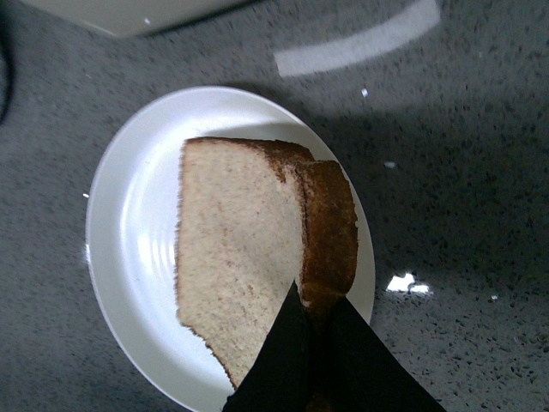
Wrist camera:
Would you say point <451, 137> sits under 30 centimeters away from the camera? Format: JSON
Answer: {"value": true}
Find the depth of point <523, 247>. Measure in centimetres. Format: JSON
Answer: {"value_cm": 14.0}
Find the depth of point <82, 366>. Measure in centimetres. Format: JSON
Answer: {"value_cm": 27.2}
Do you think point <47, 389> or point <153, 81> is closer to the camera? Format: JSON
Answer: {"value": "point <153, 81>"}
